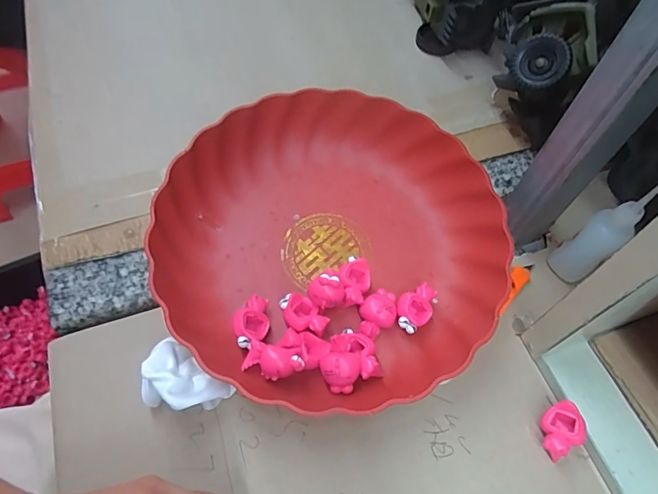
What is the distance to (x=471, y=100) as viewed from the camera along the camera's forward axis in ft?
1.49

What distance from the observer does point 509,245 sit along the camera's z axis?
320mm

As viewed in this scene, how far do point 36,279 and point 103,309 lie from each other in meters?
0.80

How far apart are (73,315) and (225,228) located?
0.12 meters

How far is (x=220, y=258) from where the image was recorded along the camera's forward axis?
34.9 cm

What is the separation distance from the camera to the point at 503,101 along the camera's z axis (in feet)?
1.46

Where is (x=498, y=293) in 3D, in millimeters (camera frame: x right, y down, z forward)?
(115, 31, 306)

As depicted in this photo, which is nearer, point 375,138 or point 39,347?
point 375,138

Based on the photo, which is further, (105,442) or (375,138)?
(375,138)

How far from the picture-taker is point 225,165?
1.192 ft

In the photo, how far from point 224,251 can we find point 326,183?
4.12 inches

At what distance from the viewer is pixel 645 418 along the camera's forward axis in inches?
11.61

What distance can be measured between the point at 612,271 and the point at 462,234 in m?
0.13

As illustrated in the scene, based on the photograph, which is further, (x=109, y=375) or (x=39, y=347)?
(x=39, y=347)

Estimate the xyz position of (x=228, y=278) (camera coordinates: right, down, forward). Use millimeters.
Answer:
(-76, 24, 344)

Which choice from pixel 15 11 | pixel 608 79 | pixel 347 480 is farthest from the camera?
pixel 15 11

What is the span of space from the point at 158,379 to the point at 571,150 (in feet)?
0.97

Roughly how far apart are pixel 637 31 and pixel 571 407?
0.732ft

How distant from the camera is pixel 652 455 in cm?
28.8

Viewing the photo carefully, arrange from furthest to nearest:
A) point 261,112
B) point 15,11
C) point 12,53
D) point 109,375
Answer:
point 12,53 > point 15,11 > point 261,112 > point 109,375

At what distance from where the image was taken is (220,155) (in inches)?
14.12

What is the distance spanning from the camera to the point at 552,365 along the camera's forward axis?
31.5 centimetres

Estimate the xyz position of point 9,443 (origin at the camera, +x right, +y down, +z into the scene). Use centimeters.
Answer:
(-27.1, 16.7, 38.4)
